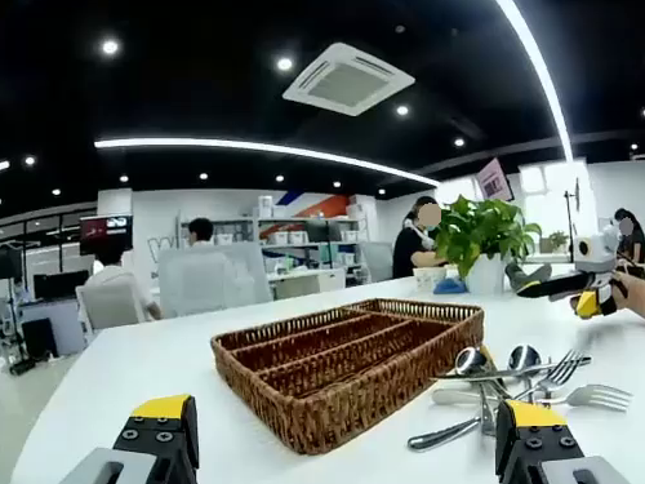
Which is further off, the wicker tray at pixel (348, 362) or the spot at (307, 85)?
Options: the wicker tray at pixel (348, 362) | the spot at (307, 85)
the spot at (307, 85)
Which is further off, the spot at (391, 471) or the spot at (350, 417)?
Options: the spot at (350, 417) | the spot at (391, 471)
the spot at (350, 417)
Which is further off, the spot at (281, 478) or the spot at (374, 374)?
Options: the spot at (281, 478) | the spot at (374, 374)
the spot at (374, 374)
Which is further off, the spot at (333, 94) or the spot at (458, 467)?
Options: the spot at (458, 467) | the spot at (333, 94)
the spot at (333, 94)
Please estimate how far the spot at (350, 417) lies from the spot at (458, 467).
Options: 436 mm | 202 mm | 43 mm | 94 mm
94 mm
